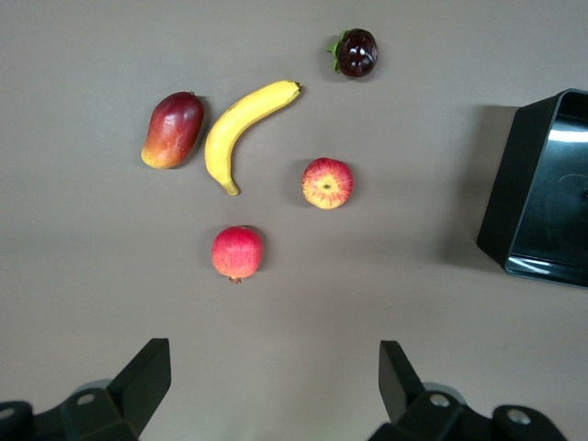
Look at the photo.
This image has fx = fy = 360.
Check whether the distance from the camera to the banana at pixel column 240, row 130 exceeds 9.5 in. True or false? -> True
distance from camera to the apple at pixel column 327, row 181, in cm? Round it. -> 49 cm or so.
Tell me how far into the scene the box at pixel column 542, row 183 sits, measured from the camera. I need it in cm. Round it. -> 55 cm or so.
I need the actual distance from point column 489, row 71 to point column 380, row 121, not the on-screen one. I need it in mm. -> About 170 mm.
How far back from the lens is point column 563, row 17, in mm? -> The camera is 497 mm from point column 563, row 17.
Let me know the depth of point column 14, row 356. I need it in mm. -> It's about 638 mm away.
